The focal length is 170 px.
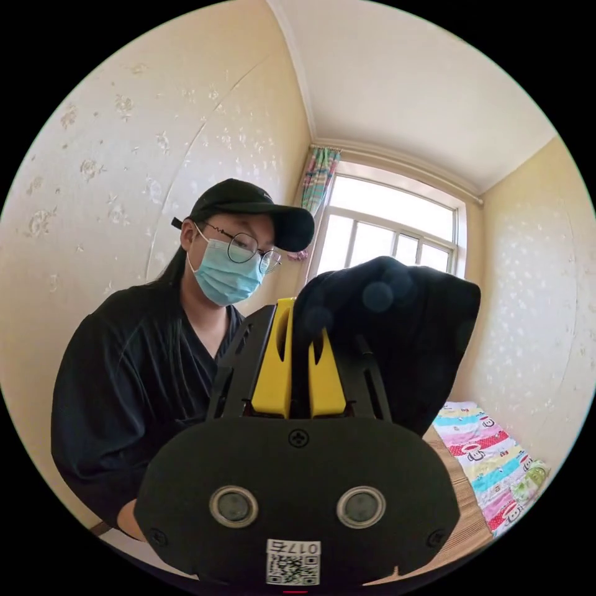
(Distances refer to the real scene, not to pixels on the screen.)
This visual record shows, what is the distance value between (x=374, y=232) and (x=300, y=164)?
1054mm

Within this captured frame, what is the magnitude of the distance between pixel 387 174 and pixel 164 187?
6.818 ft

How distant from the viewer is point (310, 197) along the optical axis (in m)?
1.48

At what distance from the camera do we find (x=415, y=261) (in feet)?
5.30

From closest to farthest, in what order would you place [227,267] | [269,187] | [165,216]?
[227,267]
[165,216]
[269,187]

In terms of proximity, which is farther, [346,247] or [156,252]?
[346,247]

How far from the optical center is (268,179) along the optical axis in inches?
40.90

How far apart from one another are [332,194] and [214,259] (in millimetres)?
2012

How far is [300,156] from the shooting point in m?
1.37

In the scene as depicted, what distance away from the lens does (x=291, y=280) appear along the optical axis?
169.8 centimetres

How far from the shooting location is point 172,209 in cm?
51.0

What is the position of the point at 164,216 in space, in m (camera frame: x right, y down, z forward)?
(-0.506, -0.331, 0.489)

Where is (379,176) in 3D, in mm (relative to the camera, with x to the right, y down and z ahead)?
(932, -1477, 1544)

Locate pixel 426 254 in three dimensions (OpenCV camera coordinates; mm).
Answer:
(1430, -561, 1593)

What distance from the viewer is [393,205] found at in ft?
5.40

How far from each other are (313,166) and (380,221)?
0.93 m

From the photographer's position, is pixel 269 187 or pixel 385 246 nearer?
pixel 269 187

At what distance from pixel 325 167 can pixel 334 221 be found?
589mm

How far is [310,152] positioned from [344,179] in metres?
0.52

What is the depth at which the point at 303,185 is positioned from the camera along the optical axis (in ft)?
4.99

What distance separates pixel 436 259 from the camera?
1569 mm

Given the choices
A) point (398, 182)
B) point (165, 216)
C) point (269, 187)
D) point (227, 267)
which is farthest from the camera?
point (398, 182)
